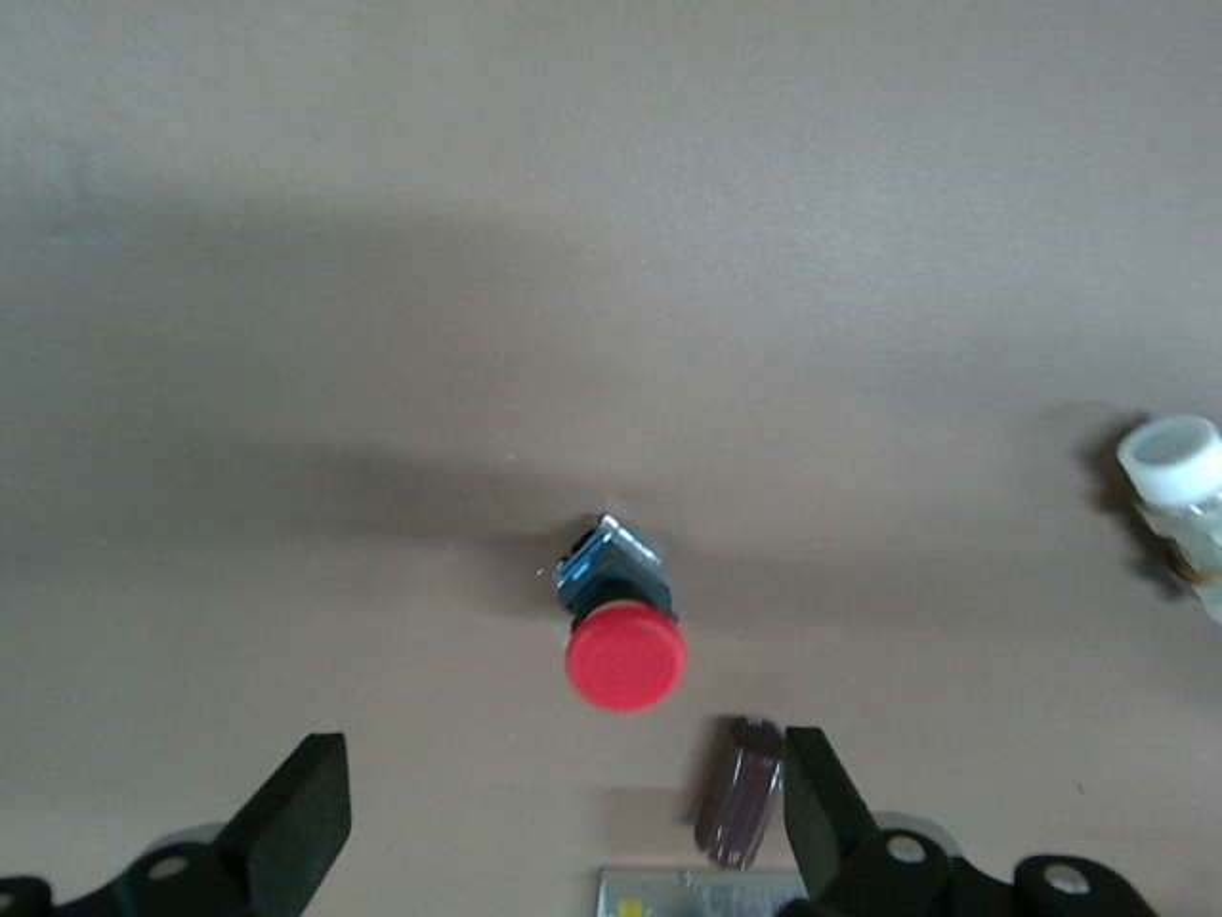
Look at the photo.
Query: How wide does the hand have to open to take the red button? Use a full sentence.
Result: The span of the red button from edge to edge is 3.7 cm.
